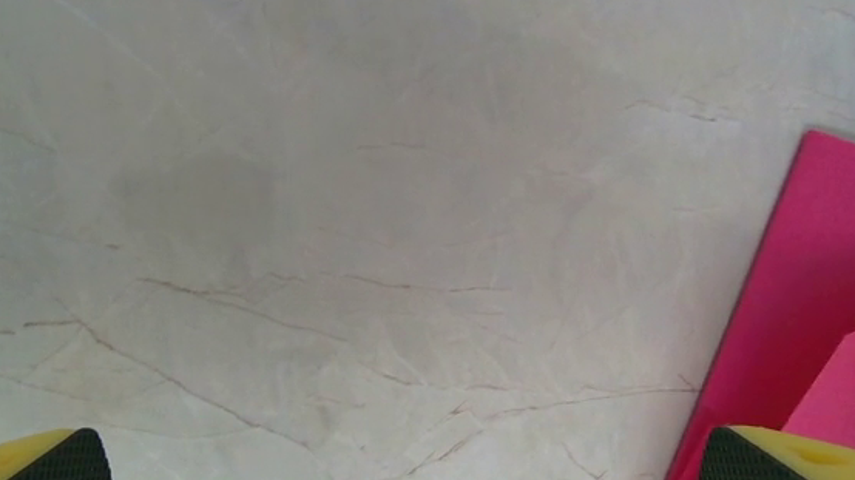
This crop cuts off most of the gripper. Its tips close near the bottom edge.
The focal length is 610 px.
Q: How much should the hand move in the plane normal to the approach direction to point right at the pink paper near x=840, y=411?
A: right: 12.9 cm, down: 5.2 cm
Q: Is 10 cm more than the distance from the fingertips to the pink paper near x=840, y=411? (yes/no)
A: no
